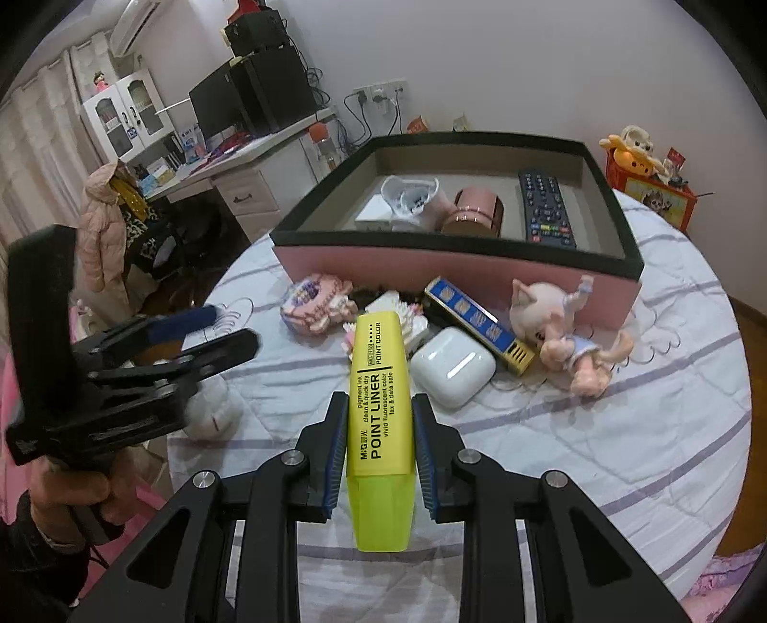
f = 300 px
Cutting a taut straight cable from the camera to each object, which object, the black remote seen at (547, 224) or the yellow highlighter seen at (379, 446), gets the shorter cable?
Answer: the yellow highlighter
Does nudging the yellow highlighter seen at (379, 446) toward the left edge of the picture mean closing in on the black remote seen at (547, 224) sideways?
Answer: no
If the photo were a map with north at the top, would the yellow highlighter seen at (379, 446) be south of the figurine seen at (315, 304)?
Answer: yes
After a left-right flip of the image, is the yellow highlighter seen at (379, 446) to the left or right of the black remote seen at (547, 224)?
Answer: right
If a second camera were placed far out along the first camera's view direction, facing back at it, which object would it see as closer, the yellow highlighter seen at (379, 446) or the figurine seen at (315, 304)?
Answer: the figurine
